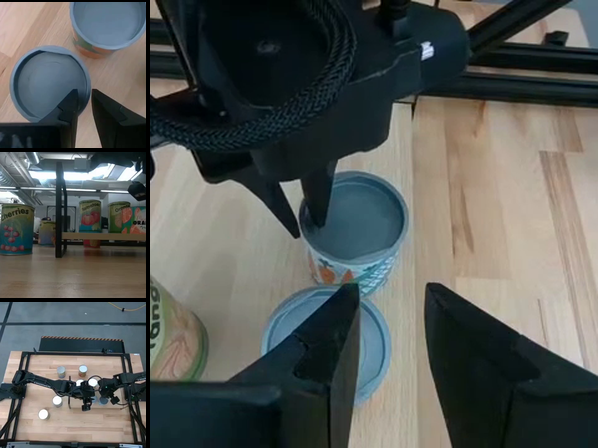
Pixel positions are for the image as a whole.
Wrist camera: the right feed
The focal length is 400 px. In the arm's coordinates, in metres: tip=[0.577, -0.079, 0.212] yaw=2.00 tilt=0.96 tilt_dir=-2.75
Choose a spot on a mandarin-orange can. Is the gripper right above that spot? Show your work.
Mandarin-orange can: pixel (160, 326)
Going straight down, the gripper lands at: (351, 425)
Error right in the image ≈ -0.097 m
Error up in the image ≈ 0.024 m
Image right, in the arm's axes = (cos(yaw), sin(yaw)) = (cos(2.00), sin(2.00)) = (-0.416, 0.909)
Image up, in the arm's axes = (-sin(yaw), cos(yaw)) = (-0.909, -0.416)
Move = error right × image right + error up × image up = -0.097 × (-0.416, 0.909) + 0.024 × (-0.909, -0.416) = (0.019, -0.098) m
Target = tip + move = (0.577, -0.079) + (0.019, -0.098) = (0.596, -0.177) m
Distance to move = √(0.019² + (-0.098)²) = 0.100 m
Lined up (within 0.02 m)? 0.100 ≥ 0.02, so no
